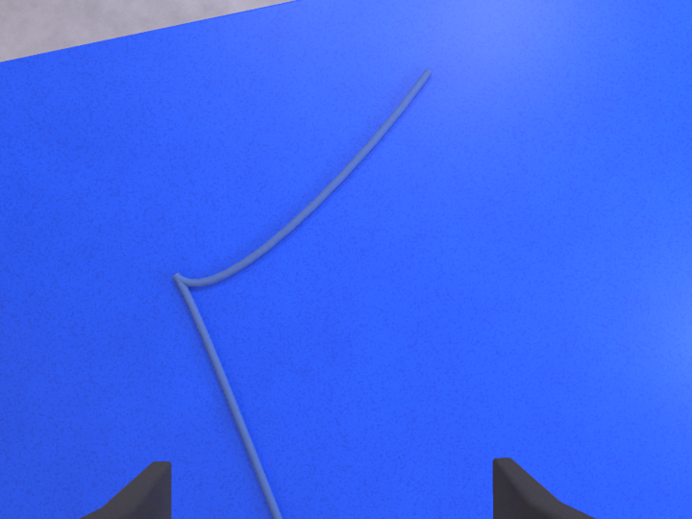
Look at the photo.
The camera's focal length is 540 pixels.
The surface at <7, 339> sits 0.421 m from the camera.
The surface at <266, 407> is at a depth of 0.420 m.
The distance from the camera to the surface at <252, 312> comes out to 0.421 m.
Relative to the camera, the surface at <441, 201> sits at a depth of 0.422 m.
As far as I can tell, the surface at <599, 392> is 0.419 m from the camera.
The surface at <69, 448> is at a depth of 0.420 m.
The surface at <687, 88> has a depth from the camera of 0.424 m.
Measured in 3D, the distance from the surface at <252, 312> to the surface at <69, 448> is 0.175 m.
